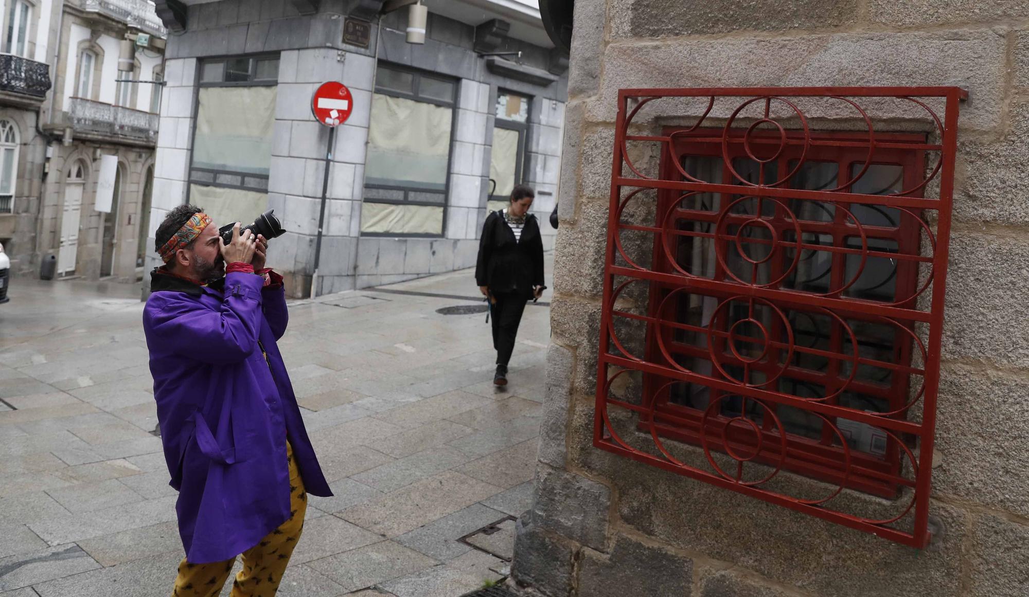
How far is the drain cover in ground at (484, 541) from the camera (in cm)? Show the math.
Opposite edges: (458, 539), (514, 539)
Real span: about 28.6 cm
Span in the image = 514 - 458 = 56 px
Focal length: about 900 px
Depth = focal length * real span / span in the image = 900 * 28.6 / 56 = 459.6 cm
